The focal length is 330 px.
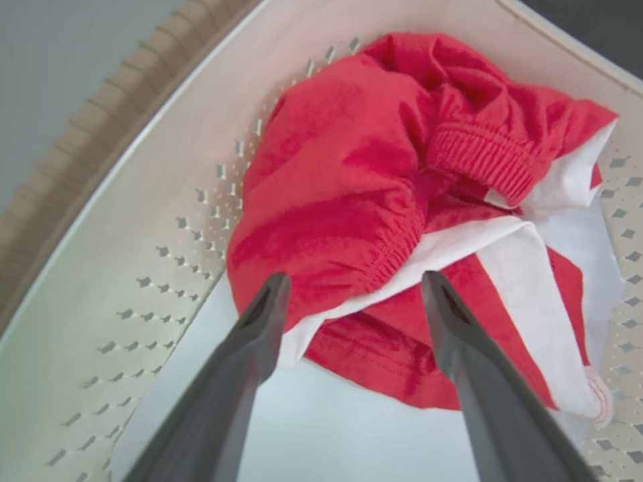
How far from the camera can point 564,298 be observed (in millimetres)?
143

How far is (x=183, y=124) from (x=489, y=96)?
11.1cm

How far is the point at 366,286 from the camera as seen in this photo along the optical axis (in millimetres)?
123

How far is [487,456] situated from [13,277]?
0.12m

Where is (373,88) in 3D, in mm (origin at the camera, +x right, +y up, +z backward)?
(20, 58, -126)

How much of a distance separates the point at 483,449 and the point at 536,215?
13.8 centimetres

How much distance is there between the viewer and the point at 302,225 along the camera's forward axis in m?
0.13

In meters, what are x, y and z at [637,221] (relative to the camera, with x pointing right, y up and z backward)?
(0.167, 0.011, -0.154)

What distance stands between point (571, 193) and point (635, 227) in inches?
2.30

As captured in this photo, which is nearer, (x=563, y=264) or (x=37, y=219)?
(x=37, y=219)

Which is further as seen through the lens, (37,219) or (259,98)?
(259,98)

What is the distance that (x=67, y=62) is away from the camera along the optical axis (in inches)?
9.78

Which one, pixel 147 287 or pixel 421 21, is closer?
pixel 147 287

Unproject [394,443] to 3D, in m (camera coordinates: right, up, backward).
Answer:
(0.036, -0.101, -0.154)

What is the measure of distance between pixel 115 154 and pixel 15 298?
44 mm

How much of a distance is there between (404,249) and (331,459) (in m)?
0.11

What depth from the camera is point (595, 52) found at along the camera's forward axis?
0.12 metres

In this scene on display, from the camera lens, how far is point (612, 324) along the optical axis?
159mm

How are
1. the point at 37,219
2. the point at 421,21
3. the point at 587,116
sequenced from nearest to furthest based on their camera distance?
the point at 37,219, the point at 587,116, the point at 421,21

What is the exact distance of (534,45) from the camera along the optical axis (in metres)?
0.13

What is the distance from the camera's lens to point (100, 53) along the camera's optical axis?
0.827 feet

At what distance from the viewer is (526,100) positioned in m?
0.12

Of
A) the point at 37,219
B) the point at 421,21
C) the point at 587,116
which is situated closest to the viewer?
the point at 37,219
